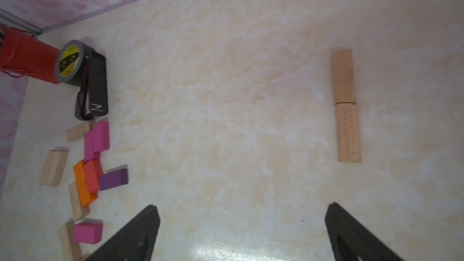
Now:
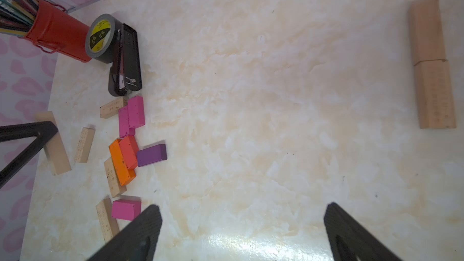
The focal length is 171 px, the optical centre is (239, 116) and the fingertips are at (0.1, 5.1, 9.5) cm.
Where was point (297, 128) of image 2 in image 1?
[242, 157]
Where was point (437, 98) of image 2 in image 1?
[348, 136]
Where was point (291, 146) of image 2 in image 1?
[235, 173]
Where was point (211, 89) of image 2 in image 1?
[169, 117]
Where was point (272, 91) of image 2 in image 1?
[221, 121]
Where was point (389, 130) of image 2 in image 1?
[314, 161]
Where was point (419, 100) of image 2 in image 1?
[337, 136]
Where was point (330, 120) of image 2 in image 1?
[268, 151]
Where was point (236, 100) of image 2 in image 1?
[191, 128]
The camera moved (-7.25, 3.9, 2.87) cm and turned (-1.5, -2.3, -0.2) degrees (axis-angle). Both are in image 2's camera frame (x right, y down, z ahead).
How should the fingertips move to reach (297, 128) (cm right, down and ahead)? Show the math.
In image 1: (242, 157)
Lens distortion: small
With the camera's turn undone = (242, 157) rotated by (1.5, 2.3, 0.2) degrees = (249, 152)
Shift in x = 249 - 297 = -48 px
Pixels from centre = 249 - 239 = 10 px
Depth = (focal length · move right - pixels from centre · move ahead) / shift = (171 · (-7.25) - 10 · 2.87) / (-48) = (-1239.75 - 28.7) / (-48) = -1268.45 / (-48) = 26.4 cm
Right of the camera ≈ 9.1 cm
Down from the camera ≈ 1.7 cm
From the fingertips = (right, down, depth) - fingertips = (9.1, 1.7, 26.4) - (0.1, 5.1, 9.5) = (9.0, -3.4, 16.9) cm
Between the fingers? no
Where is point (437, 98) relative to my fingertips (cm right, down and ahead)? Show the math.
In image 1: (348, 136)
Lens distortion: small
With the camera's turn undone = (348, 136) rotated by (1.5, 2.3, 0.2) degrees = (358, 132)
Shift in x = 358 - 437 = -79 px
Pixels from centre = 358 - 239 = 119 px
Depth = (focal length · move right - pixels from centre · move ahead) / shift = (171 · (-7.25) - 119 · 2.87) / (-79) = (-1239.75 - 341.53) / (-79) = -1581.28 / (-79) = 20.0 cm
Right of the camera ≈ 23.4 cm
Down from the camera ≈ -2.0 cm
From the fingertips = (right, down, depth) - fingertips = (23.4, -2.0, 20.0) - (0.1, 5.1, 9.5) = (23.3, -7.1, 10.5) cm
Between the fingers? no
